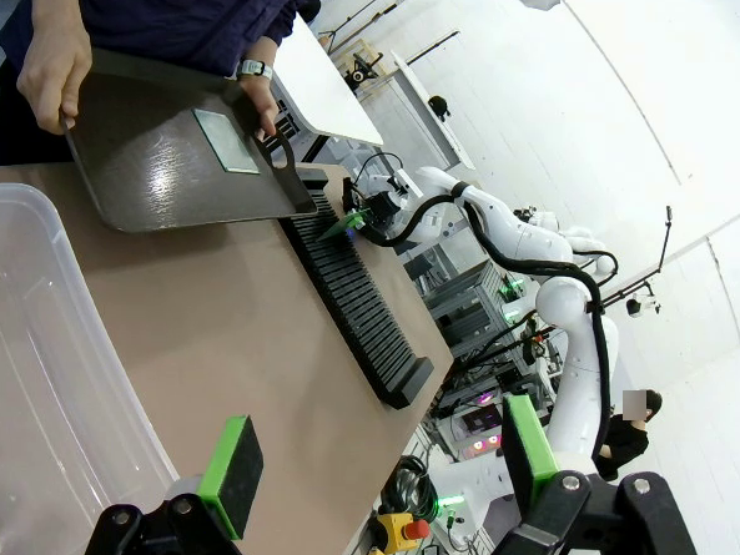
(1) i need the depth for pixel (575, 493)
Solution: 8.5 centimetres.
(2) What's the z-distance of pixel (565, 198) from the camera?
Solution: 382.8 centimetres.
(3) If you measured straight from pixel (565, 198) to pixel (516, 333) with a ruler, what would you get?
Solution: 187.6 centimetres.
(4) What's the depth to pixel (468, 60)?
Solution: 383.3 centimetres.
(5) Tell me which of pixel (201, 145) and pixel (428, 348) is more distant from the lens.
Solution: Pixel (428, 348).
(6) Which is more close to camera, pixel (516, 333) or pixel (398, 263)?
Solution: Pixel (398, 263).
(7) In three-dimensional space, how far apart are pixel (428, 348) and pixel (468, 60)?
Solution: 363.1 centimetres.
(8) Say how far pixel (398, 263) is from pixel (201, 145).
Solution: 65.9 centimetres.
